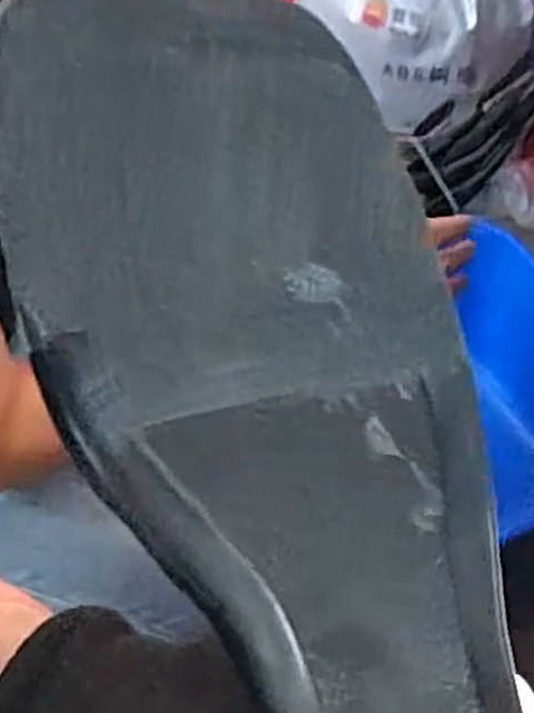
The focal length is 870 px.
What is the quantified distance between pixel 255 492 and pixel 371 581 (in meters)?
0.031

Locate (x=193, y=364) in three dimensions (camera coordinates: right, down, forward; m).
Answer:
(-0.014, 0.003, 0.180)

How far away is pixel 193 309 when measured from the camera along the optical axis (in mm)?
180

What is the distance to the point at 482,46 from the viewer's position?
1374 millimetres

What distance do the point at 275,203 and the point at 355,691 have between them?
0.322ft

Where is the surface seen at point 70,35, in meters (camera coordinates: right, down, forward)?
(-0.033, -0.054, 0.175)

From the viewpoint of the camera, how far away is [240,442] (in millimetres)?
181

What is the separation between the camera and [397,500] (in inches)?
7.24

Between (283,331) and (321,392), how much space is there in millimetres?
15

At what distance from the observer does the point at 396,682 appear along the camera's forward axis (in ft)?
0.545

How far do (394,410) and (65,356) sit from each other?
67 mm

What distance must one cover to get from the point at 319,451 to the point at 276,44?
77 mm

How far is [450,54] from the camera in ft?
4.480

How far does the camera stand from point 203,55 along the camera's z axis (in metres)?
0.178

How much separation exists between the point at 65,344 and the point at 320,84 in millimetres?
69

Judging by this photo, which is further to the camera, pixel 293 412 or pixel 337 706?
pixel 293 412

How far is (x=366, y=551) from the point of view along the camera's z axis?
0.179 meters

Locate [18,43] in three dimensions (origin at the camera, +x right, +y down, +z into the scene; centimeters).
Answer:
(-4.1, -5.2, 17.3)

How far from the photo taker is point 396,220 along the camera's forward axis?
0.186 metres
